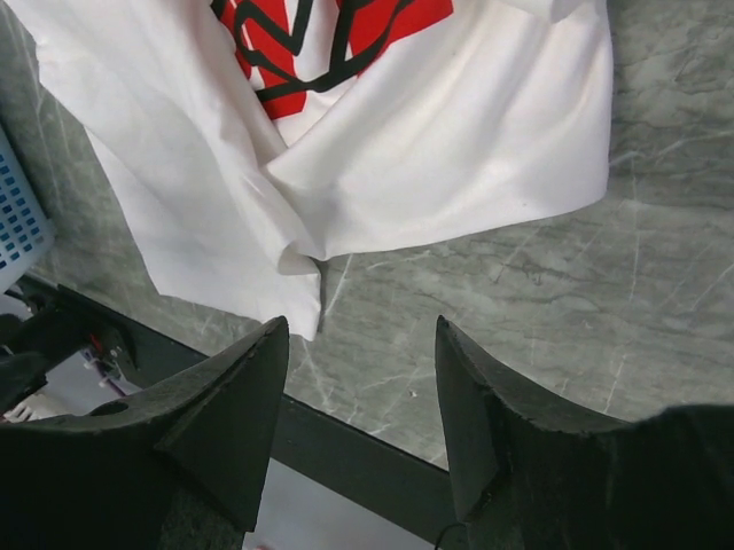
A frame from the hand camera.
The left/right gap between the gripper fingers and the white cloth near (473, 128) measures 45 mm to the right.
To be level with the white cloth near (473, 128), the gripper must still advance 83 mm.
